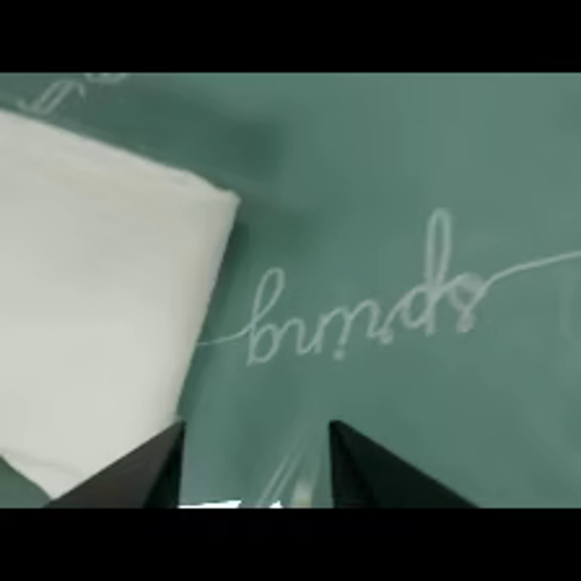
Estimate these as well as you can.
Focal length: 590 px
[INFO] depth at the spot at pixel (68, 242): 25.5 centimeters
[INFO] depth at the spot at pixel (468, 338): 21.9 centimeters
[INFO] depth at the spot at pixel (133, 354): 26.0 centimeters
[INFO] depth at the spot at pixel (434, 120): 20.1 centimeters
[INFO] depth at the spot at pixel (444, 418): 23.1 centimeters
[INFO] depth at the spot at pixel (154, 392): 26.3 centimeters
